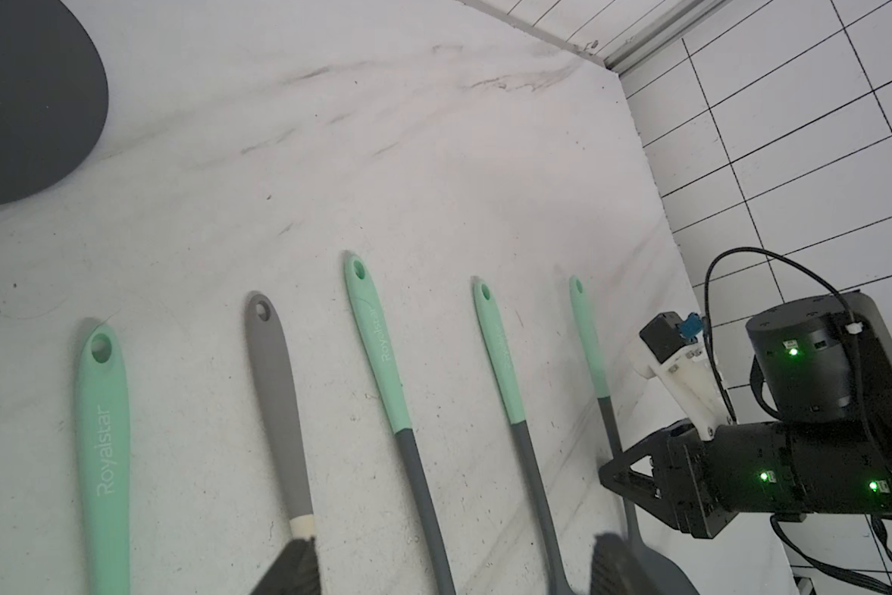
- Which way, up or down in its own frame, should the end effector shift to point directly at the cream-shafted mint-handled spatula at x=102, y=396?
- Move down.
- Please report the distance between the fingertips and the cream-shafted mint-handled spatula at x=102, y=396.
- I'd put it at 0.198 meters.
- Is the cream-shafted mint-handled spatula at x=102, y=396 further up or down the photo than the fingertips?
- The cream-shafted mint-handled spatula at x=102, y=396 is further up in the photo.
